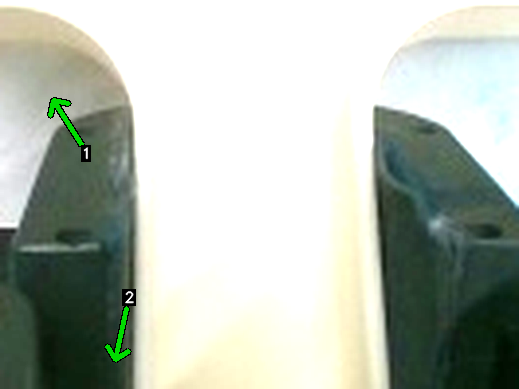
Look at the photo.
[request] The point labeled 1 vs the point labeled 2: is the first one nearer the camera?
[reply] no
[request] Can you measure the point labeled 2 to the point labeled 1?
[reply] about 48 millimeters
